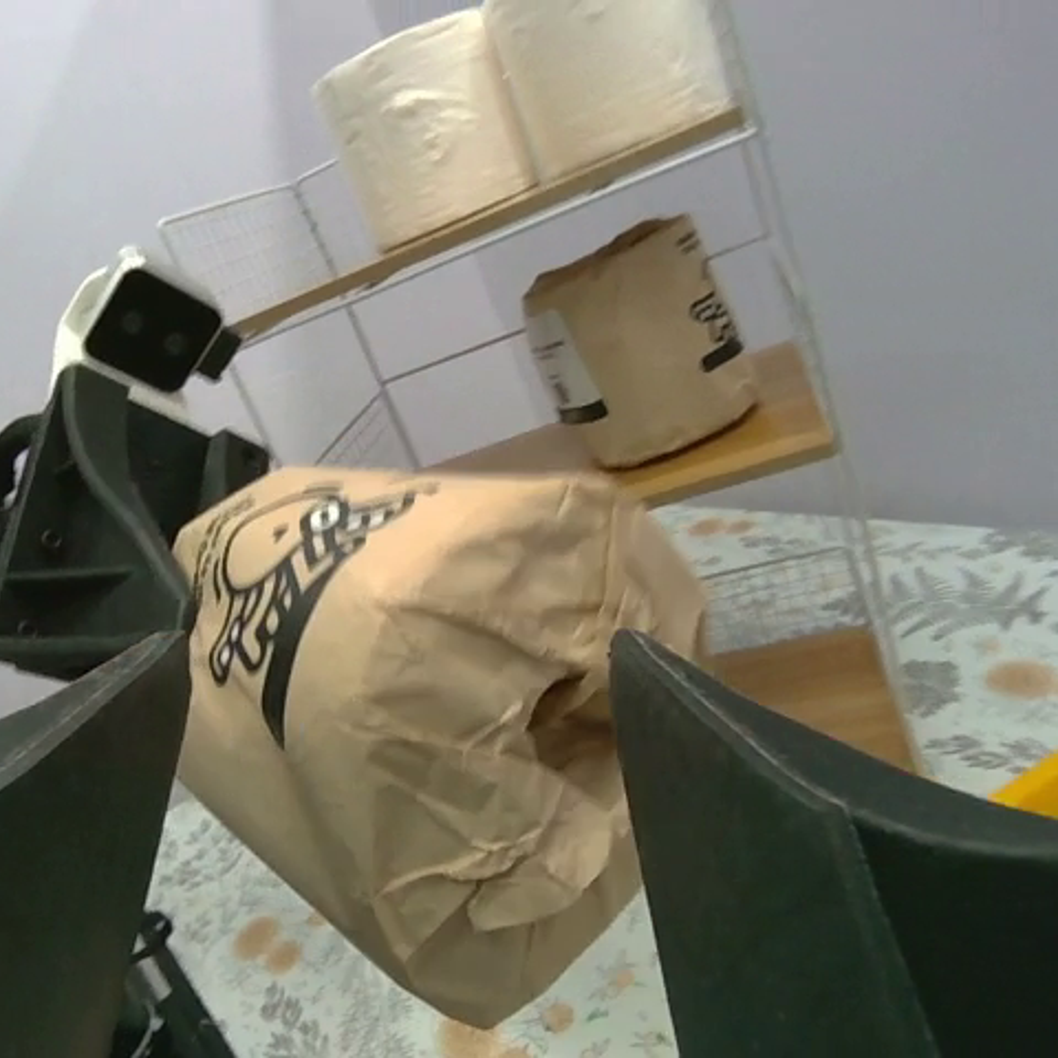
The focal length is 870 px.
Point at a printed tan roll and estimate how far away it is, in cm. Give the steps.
Position in the image: (633, 331)
Opposite edges: (597, 252), (680, 448)
Size in the image = √((680 - 597)² + (448 - 252)²) = 213 px
Real size ≈ 11.5 cm
Distance from the camera = focal length · real size / size in the image = 870 · 11.5 / 213 = 47.0 cm
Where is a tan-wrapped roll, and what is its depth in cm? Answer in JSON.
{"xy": [397, 737], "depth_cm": 15.2}
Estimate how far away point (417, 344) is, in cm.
104.3
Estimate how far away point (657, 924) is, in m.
0.121
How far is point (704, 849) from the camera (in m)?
0.101
